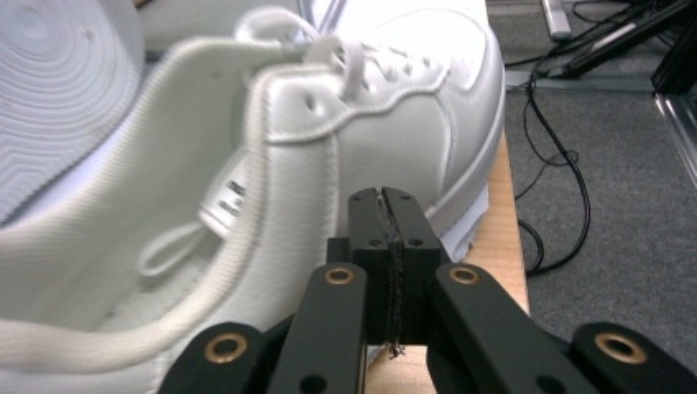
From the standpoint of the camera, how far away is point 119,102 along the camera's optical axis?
0.270 metres

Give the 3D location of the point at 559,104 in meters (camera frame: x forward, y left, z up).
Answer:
(1.145, -0.684, 0.298)

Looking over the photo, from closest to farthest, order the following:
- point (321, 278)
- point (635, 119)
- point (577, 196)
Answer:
1. point (321, 278)
2. point (577, 196)
3. point (635, 119)

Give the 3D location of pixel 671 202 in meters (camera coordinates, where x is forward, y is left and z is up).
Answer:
(0.902, -0.823, -0.016)

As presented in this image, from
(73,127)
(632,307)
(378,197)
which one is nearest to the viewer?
(378,197)

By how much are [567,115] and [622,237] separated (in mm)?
433

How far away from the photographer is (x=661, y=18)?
103.9cm

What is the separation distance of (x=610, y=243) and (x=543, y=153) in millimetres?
308

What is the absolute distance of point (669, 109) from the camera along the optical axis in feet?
3.544

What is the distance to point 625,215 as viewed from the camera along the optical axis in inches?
35.27

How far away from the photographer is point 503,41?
4.563 feet

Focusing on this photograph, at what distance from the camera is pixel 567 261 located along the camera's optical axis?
0.844 meters

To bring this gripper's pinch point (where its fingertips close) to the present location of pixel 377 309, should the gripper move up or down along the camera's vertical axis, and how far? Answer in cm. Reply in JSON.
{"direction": "down", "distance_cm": 1.9}

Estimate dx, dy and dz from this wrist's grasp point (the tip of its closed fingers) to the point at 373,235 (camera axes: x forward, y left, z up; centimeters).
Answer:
(-2.8, 0.3, -0.3)

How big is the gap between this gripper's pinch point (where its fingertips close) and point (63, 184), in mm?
240

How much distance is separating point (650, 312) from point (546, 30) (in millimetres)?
1124

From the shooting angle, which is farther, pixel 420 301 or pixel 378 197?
pixel 378 197

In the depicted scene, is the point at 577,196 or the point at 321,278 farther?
the point at 577,196

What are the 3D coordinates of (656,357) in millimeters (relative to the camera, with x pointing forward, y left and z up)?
(52, -45, -24)

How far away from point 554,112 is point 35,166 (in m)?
1.266

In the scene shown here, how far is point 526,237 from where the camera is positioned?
2.932 feet

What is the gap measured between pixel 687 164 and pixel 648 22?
0.451m

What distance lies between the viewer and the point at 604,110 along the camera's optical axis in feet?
3.639

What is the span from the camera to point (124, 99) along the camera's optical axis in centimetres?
27.3

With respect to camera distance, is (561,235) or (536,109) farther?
(536,109)

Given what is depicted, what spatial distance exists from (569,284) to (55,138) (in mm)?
940

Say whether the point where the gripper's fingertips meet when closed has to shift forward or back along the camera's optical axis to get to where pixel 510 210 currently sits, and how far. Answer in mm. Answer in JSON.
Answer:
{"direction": "forward", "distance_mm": 101}
